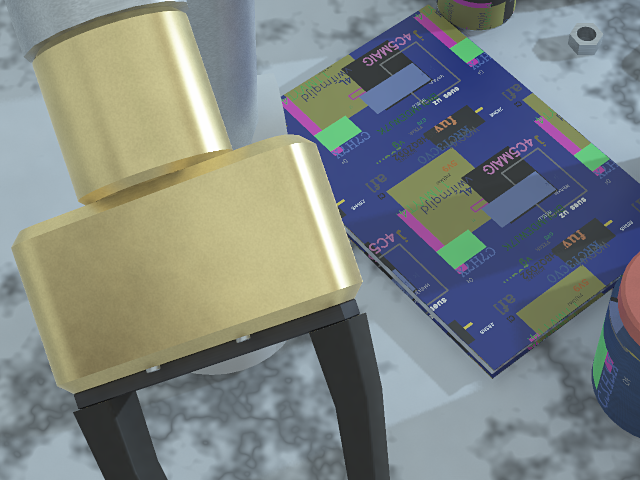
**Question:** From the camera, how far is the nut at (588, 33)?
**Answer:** Approximately 108.1 centimetres

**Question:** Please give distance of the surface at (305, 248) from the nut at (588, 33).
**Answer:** Approximately 59.1 centimetres

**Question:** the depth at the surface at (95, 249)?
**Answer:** Approximately 55.3 centimetres

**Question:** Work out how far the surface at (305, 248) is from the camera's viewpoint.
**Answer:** Approximately 53.6 centimetres

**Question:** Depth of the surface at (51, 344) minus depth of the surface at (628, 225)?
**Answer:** Approximately -42.3 centimetres

